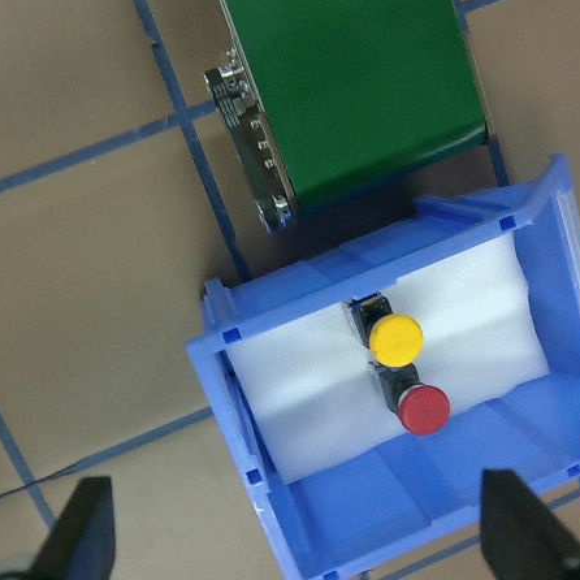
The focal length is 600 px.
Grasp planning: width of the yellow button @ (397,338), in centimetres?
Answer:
3.9 cm
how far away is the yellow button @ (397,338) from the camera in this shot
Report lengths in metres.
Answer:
0.423 m
